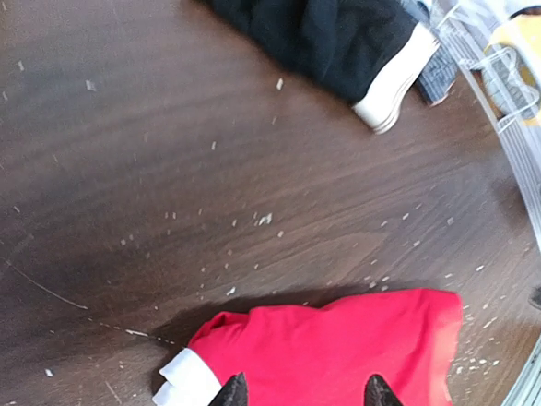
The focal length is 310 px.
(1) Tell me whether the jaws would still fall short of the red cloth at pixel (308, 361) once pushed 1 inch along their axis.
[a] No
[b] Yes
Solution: b
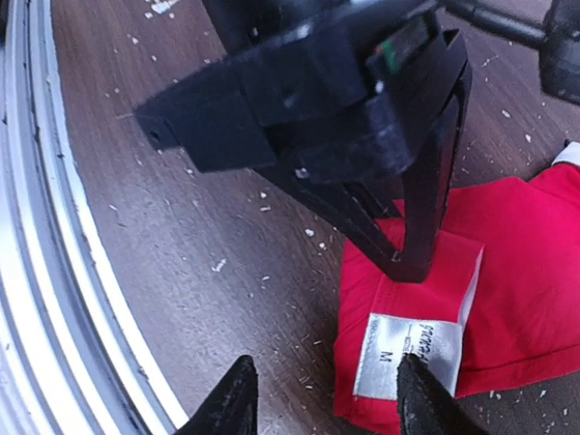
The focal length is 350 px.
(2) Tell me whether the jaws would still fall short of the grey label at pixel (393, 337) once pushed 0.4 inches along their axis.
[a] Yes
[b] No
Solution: a
